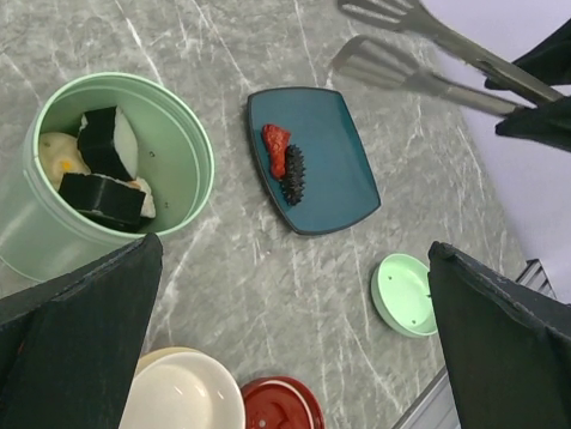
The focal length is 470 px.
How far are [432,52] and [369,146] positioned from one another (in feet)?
1.172

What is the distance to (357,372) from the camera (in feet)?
1.808

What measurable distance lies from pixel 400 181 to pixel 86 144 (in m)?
0.506

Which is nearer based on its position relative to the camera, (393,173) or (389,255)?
(389,255)

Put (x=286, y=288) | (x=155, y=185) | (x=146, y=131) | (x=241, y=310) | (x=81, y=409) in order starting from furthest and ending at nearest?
(x=286, y=288)
(x=241, y=310)
(x=155, y=185)
(x=146, y=131)
(x=81, y=409)

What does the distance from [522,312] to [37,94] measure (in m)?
0.429

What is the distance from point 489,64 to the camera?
33.8 centimetres

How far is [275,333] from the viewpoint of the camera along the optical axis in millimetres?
495

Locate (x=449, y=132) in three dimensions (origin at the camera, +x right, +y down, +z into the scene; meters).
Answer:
(0.307, -0.154, 0.856)

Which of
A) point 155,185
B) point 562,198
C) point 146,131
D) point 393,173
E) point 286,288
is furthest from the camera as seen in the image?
point 562,198

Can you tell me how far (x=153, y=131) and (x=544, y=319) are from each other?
0.998 feet

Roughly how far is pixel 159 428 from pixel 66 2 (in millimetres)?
391

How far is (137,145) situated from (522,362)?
12.41 inches

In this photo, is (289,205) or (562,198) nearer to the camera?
(289,205)

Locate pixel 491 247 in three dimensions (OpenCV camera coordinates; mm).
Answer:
(376, 60, 838)

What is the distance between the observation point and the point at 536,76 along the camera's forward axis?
1.204 ft

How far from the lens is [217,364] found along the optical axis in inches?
15.52

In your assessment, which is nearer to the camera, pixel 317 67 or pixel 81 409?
pixel 81 409

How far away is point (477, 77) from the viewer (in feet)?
3.001

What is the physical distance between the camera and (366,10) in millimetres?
318

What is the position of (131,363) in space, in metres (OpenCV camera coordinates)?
(-0.042, 0.041, 0.132)

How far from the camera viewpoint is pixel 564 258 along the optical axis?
90.8cm

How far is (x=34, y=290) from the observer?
0.342 feet
